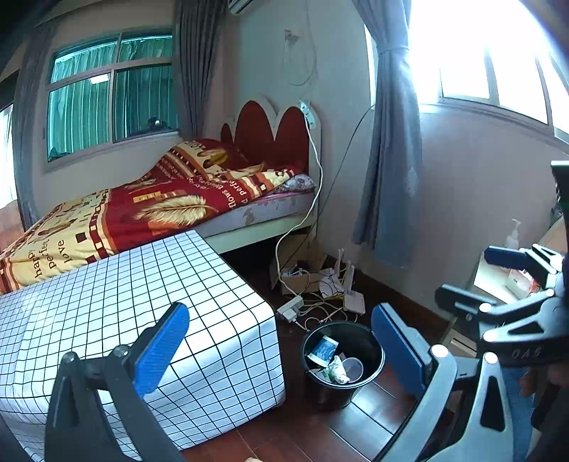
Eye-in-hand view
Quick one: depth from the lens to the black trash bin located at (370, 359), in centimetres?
Somewhere near 55.0 centimetres.
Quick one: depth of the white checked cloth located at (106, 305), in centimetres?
Somewhere near 39.6 centimetres.
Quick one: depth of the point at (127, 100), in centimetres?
Somewhere near 212.1 centimetres.
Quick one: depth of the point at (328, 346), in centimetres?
Somewhere near 57.7 centimetres.
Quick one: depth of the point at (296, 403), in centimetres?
Somewhere near 57.6 centimetres.
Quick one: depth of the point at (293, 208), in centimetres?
Somewhere near 114.4 centimetres.
